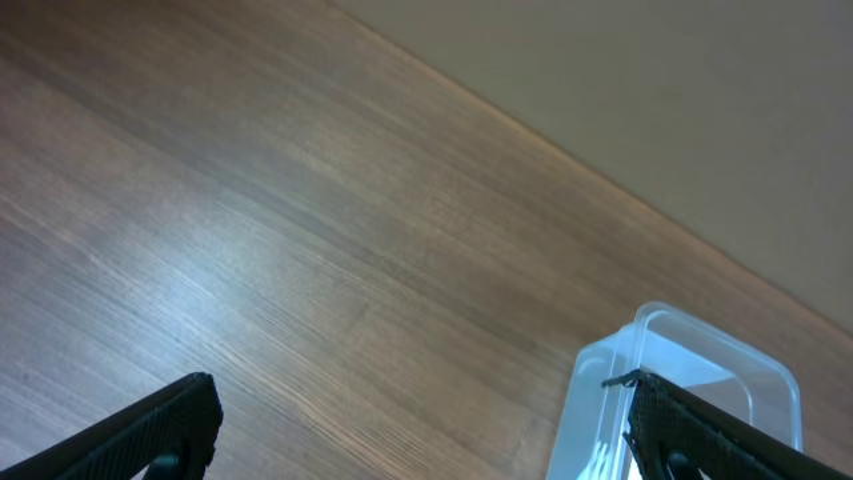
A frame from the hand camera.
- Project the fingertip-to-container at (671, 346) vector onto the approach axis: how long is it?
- About 20.2 centimeters.
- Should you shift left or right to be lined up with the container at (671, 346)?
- Should be right.
